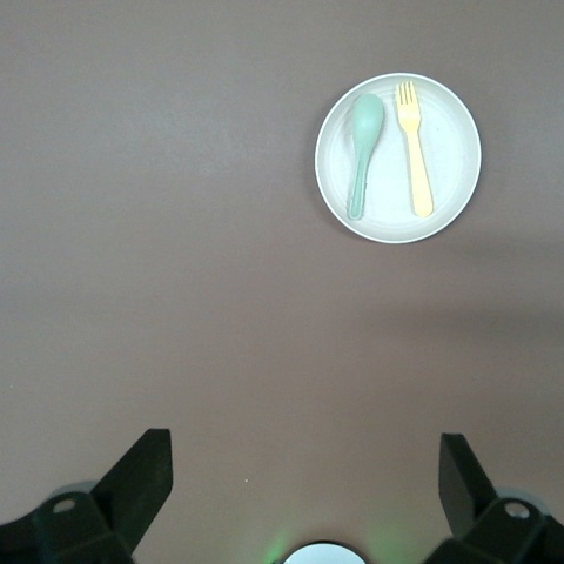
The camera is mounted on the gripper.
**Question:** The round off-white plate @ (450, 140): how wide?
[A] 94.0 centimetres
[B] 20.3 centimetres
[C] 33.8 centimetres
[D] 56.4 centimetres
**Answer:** B

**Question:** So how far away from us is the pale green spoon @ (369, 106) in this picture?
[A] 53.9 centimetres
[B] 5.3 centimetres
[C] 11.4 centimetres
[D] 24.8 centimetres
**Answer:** A

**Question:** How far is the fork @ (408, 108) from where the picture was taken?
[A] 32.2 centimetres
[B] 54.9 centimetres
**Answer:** B

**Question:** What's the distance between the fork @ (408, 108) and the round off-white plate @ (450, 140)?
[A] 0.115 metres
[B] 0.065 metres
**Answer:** B

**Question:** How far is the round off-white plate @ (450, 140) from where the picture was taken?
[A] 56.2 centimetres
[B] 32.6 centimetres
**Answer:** A

